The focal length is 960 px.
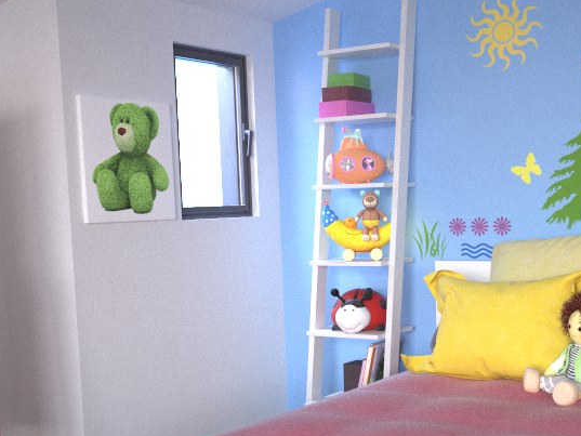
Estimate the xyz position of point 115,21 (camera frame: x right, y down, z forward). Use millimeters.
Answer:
(-624, -700, 3582)

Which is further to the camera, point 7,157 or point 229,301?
point 229,301

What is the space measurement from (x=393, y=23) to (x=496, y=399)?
1.83 meters

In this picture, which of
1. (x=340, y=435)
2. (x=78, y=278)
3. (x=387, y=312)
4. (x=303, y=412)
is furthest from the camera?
(x=387, y=312)

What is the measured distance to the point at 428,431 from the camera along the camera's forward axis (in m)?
2.35

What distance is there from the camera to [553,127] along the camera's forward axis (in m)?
3.59

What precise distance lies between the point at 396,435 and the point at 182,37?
2091 mm

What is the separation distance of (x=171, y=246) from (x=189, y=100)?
2.04 ft

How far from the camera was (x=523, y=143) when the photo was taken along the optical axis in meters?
3.67

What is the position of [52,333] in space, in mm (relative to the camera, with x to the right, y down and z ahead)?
(-845, 415, 3460)

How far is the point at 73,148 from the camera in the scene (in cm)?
340

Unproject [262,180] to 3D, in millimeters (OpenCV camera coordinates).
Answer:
(-120, -163, 4257)

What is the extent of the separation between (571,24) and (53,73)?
186 cm

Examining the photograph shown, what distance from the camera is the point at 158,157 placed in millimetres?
3714

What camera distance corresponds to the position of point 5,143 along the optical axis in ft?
11.7

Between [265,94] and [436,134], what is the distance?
83 centimetres

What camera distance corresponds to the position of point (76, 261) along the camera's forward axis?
11.1 feet

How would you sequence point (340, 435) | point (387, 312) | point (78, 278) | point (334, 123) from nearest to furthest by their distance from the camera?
1. point (340, 435)
2. point (78, 278)
3. point (387, 312)
4. point (334, 123)

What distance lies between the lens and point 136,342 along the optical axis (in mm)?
3613

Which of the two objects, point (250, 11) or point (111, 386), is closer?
point (111, 386)

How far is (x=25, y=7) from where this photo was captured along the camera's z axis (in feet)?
11.3

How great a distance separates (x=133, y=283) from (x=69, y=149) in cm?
55

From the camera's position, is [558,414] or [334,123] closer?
[558,414]
